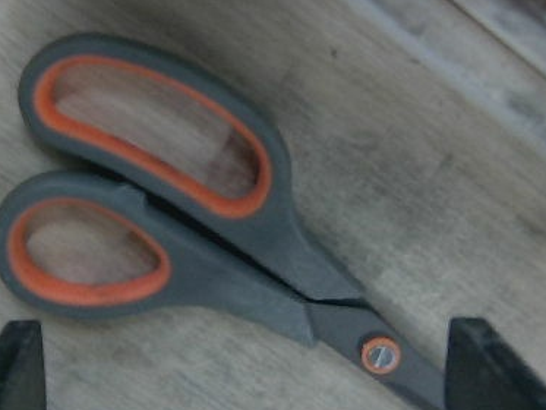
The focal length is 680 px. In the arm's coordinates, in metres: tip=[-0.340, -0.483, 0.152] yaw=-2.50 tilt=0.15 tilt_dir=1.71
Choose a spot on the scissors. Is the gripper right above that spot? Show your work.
Scissors: at (214, 251)
Going straight down, the gripper lands at: (247, 277)
Gap right in the image ≈ -0.009 m
Gap up in the image ≈ 0.007 m
Image right, in the arm's axes = (cos(yaw), sin(yaw)) = (cos(-2.50), sin(-2.50)) = (-0.801, -0.598)
Image up, in the arm's axes = (-sin(yaw), cos(yaw)) = (0.598, -0.801)
Move = gap right × image right + gap up × image up = -0.009 × (-0.801, -0.598) + 0.007 × (0.598, -0.801) = (0.011, 0.000) m
Target = tip + move = (-0.340, -0.483) + (0.011, 0.000) = (-0.329, -0.483) m
Distance to move = √(0.011² + 0.000²) = 0.011 m
Lined up (within 0.02 m)? 0.011 < 0.02, so yes
